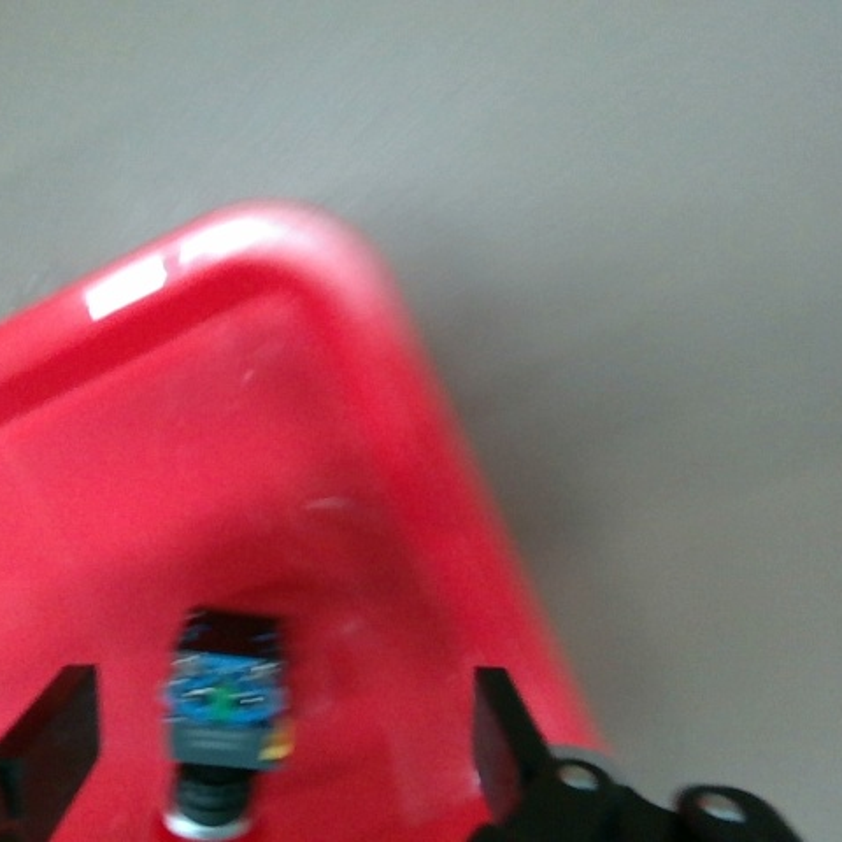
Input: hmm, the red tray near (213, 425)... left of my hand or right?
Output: left
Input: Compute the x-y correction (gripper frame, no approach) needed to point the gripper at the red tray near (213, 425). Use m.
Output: left: 0.03, up: 0.06
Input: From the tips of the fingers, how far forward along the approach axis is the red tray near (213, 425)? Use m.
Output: 0.06
